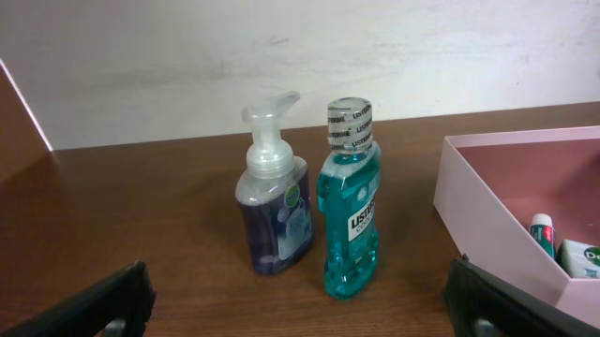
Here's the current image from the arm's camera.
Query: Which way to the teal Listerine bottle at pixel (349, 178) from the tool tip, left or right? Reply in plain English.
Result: In this image, the teal Listerine bottle at pixel (349, 178) sits on the gripper's right.
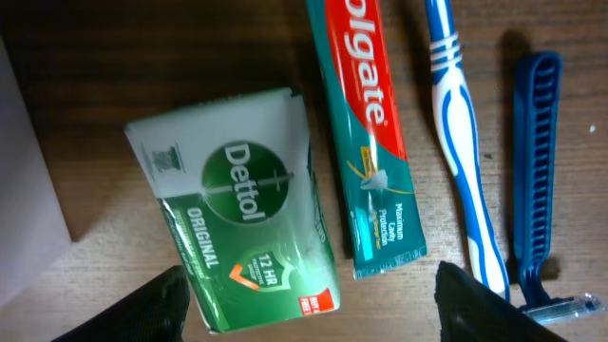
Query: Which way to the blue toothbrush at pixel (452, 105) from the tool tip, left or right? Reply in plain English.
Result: In this image, the blue toothbrush at pixel (452, 105) sits on the gripper's right.
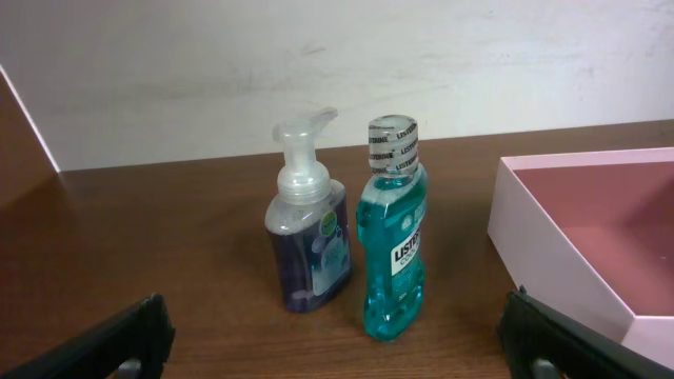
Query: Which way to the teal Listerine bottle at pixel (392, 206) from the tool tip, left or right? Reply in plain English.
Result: In this image, the teal Listerine bottle at pixel (392, 206) sits on the gripper's right.
